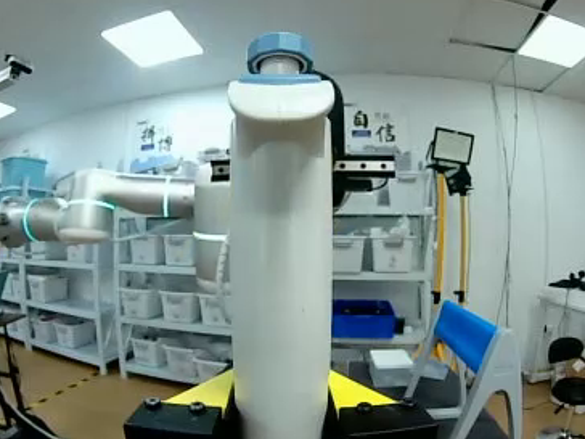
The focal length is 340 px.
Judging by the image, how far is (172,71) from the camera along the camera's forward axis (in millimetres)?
2689

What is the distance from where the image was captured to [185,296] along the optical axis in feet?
7.590

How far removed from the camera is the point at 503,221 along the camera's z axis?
97.71 inches

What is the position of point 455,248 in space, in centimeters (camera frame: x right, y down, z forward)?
(130.5, 20.9, 248.8)

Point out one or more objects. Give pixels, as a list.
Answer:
- pipette (280, 278)

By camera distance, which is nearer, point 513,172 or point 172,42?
point 172,42

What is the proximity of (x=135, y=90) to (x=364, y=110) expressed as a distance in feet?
7.197

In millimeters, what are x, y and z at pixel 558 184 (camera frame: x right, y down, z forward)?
(2457, -392, 2421)

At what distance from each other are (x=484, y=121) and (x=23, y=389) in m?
4.406

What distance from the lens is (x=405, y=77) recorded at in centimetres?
271.6

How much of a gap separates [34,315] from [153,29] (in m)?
2.991

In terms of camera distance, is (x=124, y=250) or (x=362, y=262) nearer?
(x=362, y=262)

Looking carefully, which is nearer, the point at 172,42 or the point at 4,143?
the point at 172,42

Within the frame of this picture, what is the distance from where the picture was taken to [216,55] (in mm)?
2492

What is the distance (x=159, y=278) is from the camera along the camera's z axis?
2846mm

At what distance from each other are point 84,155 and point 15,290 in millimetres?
1687

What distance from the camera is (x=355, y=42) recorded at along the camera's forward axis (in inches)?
90.50

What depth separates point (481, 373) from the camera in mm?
340
